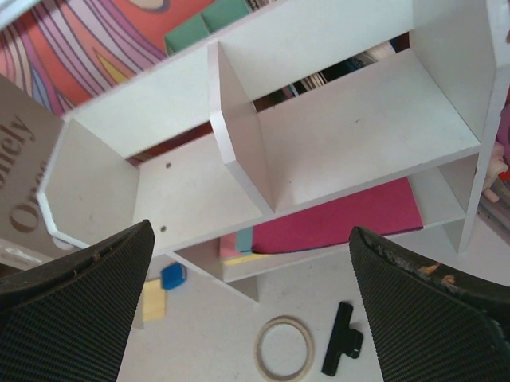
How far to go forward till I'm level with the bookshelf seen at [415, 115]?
~162 mm

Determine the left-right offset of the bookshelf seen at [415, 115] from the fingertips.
right 150 mm

